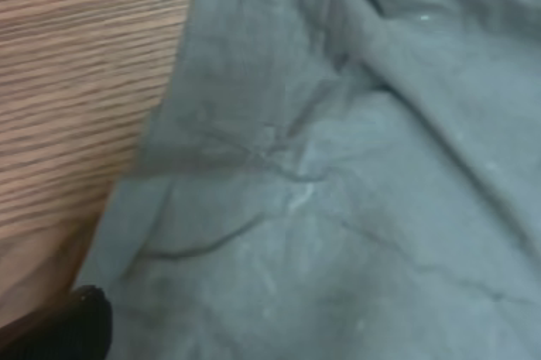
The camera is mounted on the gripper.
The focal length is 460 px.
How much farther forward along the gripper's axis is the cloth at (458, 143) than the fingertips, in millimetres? 141 mm in the pointing direction.
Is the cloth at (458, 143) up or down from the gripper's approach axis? Move the gripper down.
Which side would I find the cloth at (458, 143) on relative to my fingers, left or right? My answer: right.
